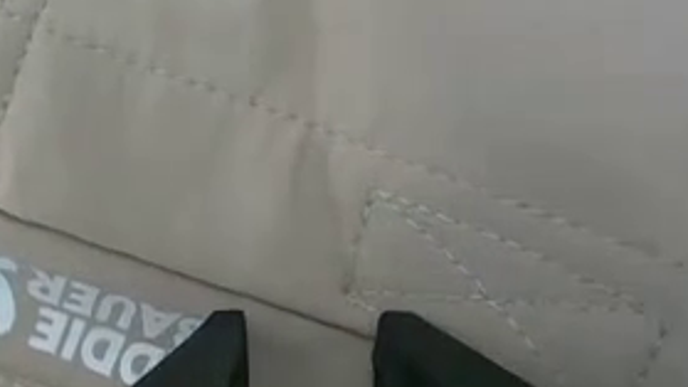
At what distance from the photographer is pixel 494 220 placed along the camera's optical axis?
120 millimetres

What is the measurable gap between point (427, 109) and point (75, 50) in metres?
0.054

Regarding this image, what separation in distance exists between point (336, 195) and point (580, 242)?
0.035 m

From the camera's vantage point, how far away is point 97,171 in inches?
4.60

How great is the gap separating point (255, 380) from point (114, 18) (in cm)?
5.9

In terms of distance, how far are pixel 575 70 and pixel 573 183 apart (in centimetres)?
1.7

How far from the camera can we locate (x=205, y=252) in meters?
0.116

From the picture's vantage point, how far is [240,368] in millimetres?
87

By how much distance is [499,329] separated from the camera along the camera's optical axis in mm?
118

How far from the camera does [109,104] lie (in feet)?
0.387

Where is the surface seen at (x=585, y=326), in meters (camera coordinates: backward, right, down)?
(-0.118, 0.033, 0.019)

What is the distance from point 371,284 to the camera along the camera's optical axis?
117 mm

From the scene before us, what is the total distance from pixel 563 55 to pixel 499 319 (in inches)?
1.59

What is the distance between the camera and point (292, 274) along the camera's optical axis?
116 mm

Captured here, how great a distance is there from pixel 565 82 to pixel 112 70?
0.068 metres

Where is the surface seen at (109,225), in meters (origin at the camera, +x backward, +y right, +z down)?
(-0.116, -0.035, 0.005)

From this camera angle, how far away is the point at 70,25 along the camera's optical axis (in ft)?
0.390

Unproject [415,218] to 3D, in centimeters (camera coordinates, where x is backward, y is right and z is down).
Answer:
(-11.9, 1.0, 0.4)
